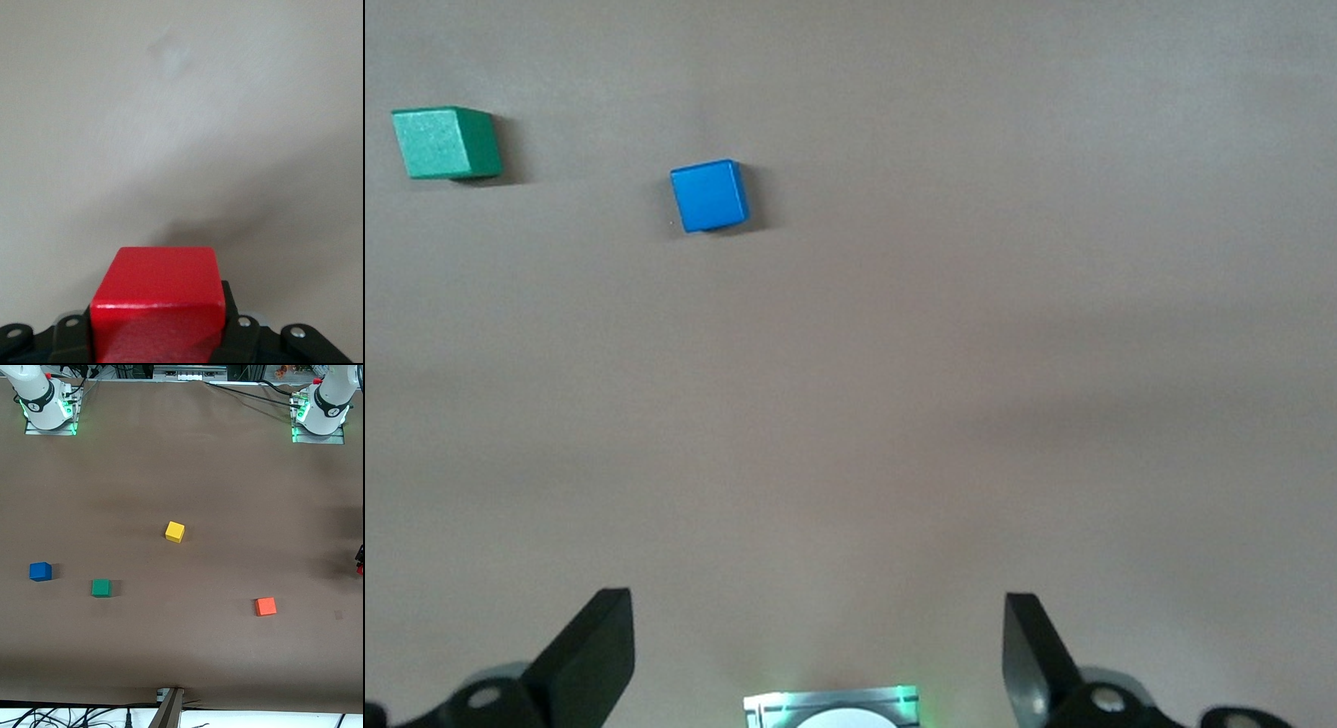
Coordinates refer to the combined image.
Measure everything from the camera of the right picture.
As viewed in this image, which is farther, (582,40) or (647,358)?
(647,358)

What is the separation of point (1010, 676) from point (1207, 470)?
23.85 inches

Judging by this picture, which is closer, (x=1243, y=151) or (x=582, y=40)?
(x=582, y=40)

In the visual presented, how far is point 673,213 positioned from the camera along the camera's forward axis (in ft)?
1.829

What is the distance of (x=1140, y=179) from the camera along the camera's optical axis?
56.2cm

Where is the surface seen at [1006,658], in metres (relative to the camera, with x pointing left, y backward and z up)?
(-0.035, -0.141, -0.067)

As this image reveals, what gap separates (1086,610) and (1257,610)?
201 millimetres

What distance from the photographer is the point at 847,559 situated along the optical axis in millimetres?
657

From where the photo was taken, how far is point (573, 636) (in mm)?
125

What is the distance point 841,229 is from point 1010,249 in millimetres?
154

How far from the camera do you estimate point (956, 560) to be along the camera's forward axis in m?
0.662

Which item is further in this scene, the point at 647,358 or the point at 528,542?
the point at 528,542

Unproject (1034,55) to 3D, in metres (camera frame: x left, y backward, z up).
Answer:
(-0.155, -0.533, 0.262)

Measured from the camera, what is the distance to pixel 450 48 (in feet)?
1.698

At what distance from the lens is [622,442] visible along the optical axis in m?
0.614

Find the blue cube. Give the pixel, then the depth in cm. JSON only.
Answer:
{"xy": [709, 198], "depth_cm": 51.1}

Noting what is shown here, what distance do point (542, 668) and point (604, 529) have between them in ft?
1.862

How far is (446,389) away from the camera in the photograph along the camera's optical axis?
0.593 m
